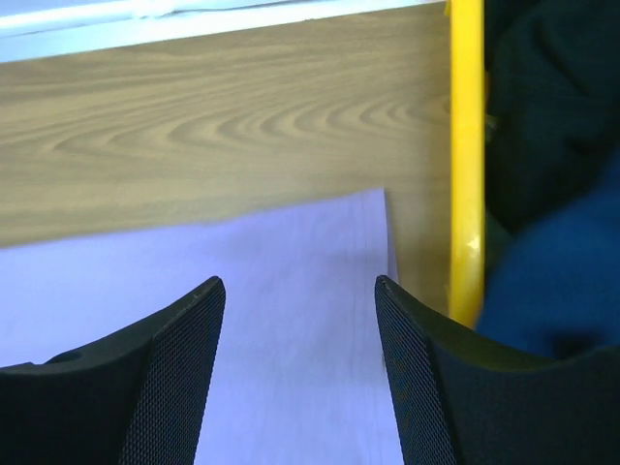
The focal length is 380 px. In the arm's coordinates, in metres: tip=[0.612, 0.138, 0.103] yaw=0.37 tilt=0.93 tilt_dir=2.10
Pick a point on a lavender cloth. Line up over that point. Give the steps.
Lavender cloth: pixel (300, 389)
Where the gripper would land: (331, 272)
Gap right in the picture ≈ -0.021 m
Gap up in the picture ≈ -0.072 m
Picture right, in the arm's axes = (cos(yaw), sin(yaw)) = (cos(0.37), sin(0.37)) = (0.932, 0.362)
Picture up, in the arm's axes = (-sin(yaw), cos(yaw)) = (-0.362, 0.932)
Move = gap right × picture right + gap up × picture up = -0.021 × (0.932, 0.362) + (-0.072) × (-0.362, 0.932) = (0.006, -0.075) m
Goal = tip + move = (0.612, 0.138) + (0.006, -0.075) = (0.618, 0.063) m
Length of the move = √(0.006² + (-0.075)²) = 0.075 m
Lined up already (within 0.02 m)? 0.075 ≥ 0.02, so no
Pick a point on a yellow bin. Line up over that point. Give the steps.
Yellow bin: pixel (459, 92)
Where the gripper would land: (331, 272)
Gap right in the picture ≈ 0.065 m
Gap up in the picture ≈ 0.077 m
Picture right, in the arm's axes = (cos(yaw), sin(yaw)) = (cos(0.37), sin(0.37)) = (0.932, 0.362)
Picture up, in the arm's axes = (-sin(yaw), cos(yaw)) = (-0.362, 0.932)
Move = gap right × picture right + gap up × picture up = 0.065 × (0.932, 0.362) + 0.077 × (-0.362, 0.932) = (0.033, 0.095) m
Goal = tip + move = (0.612, 0.138) + (0.033, 0.095) = (0.645, 0.233) m
Length of the move = √(0.033² + 0.095²) = 0.101 m
Lined up already (within 0.02 m)? 0.101 ≥ 0.02, so no
